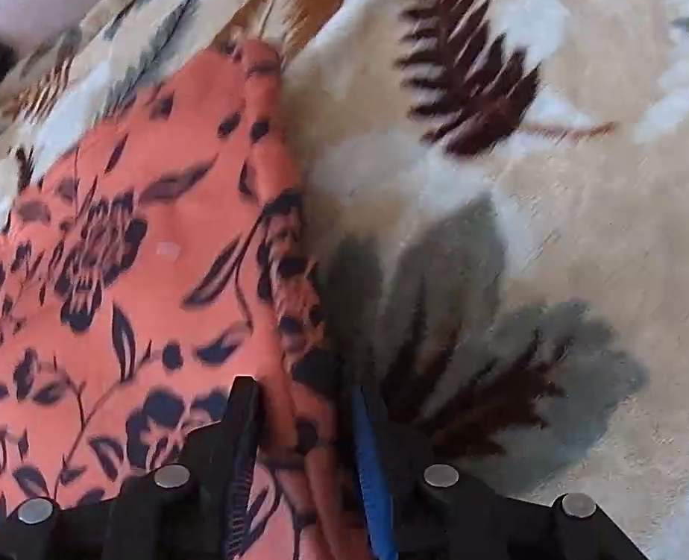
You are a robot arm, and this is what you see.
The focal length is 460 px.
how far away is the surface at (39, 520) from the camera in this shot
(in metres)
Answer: Its depth is about 0.057 m.
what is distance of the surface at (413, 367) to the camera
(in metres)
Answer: Roughly 0.149 m from the viewpoint.
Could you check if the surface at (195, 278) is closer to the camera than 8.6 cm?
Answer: nope
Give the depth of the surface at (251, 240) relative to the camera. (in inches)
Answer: Close to 6.0 in.
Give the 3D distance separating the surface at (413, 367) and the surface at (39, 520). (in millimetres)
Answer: The distance is about 118 mm.
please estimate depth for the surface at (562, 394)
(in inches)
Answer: About 5.0 in.
